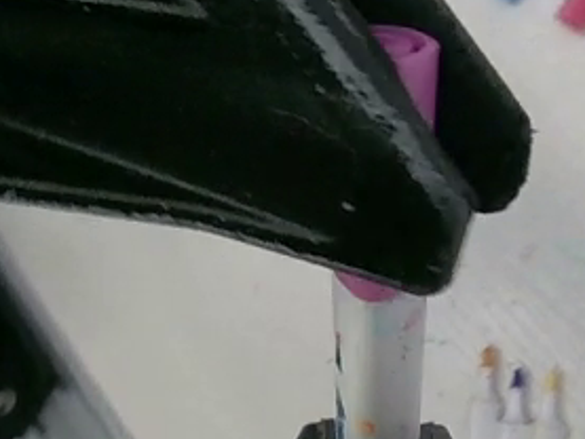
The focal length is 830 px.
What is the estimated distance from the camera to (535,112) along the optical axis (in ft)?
1.039

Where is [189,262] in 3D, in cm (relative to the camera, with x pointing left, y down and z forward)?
(5.1, 2.2, 42.2)

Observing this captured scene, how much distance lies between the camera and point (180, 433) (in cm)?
41.3

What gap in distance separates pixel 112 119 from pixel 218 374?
320 millimetres

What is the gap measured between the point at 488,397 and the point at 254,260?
0.445 feet

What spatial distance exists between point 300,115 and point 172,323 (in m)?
0.351

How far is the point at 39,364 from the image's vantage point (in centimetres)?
46.6

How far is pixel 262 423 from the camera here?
0.381 meters

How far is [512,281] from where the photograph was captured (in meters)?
0.314

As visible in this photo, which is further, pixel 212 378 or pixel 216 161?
pixel 212 378

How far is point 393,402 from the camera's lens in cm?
11.5

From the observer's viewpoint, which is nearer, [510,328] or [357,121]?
[357,121]

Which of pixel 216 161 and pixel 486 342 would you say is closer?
pixel 216 161

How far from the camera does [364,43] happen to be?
0.267ft

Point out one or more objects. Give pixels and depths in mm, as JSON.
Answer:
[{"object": "white pen", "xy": [379, 353], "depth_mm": 111}]

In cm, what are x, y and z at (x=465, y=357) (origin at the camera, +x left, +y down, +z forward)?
(-6.9, 5.5, 32.2)

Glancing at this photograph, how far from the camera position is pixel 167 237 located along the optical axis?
0.433 metres
